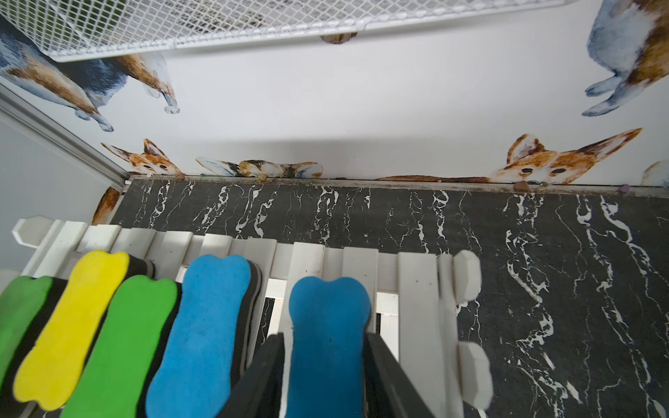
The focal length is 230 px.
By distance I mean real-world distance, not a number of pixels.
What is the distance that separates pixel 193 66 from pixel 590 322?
26.00 inches

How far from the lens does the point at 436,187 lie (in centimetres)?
45.3

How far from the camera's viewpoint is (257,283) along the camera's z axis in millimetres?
124

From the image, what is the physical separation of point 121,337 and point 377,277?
0.14 m

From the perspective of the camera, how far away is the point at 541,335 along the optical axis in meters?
0.33

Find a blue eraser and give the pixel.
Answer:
[328,325]

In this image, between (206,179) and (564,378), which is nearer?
(564,378)

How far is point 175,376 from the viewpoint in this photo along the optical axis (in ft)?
0.35

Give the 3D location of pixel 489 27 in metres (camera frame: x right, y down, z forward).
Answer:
(0.178, -0.185, 0.252)

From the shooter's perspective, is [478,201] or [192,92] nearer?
[192,92]

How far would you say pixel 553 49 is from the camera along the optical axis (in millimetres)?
259

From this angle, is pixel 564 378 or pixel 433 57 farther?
pixel 564 378

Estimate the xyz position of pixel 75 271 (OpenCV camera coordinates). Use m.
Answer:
(-0.149, 0.033, 0.139)

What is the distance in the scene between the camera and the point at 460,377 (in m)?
0.10

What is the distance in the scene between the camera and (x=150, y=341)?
4.50 inches

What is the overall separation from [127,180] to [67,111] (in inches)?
7.67

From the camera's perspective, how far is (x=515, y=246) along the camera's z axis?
1.260 ft

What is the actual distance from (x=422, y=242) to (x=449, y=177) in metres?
0.15
